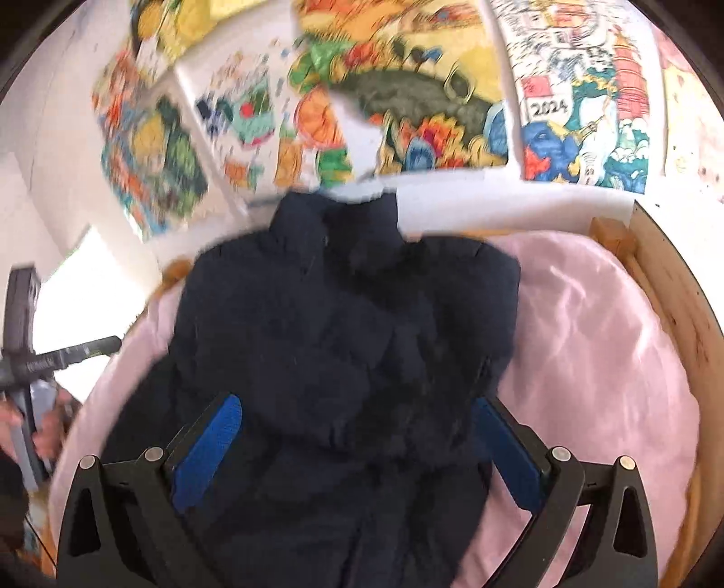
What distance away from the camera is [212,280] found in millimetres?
394

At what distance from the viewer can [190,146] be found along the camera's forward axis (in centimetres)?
41.9

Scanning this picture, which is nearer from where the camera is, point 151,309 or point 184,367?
point 184,367

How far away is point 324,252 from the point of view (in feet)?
1.369

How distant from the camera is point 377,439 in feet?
0.738

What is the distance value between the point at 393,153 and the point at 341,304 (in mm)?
261

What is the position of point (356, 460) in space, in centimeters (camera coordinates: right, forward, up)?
(-0.1, 22.0, -13.3)

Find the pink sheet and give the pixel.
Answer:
(597, 362)

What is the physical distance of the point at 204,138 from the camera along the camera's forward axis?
0.405 meters

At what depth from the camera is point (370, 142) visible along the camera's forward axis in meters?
0.377

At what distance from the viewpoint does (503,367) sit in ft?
0.767

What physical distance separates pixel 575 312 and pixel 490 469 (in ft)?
0.565

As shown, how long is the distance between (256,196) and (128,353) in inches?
15.50

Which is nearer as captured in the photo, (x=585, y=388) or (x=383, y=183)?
(x=585, y=388)

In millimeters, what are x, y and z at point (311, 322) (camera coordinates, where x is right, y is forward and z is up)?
(-53, 313, -14)

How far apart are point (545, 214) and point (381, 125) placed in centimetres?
30.3

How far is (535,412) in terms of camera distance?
198 mm
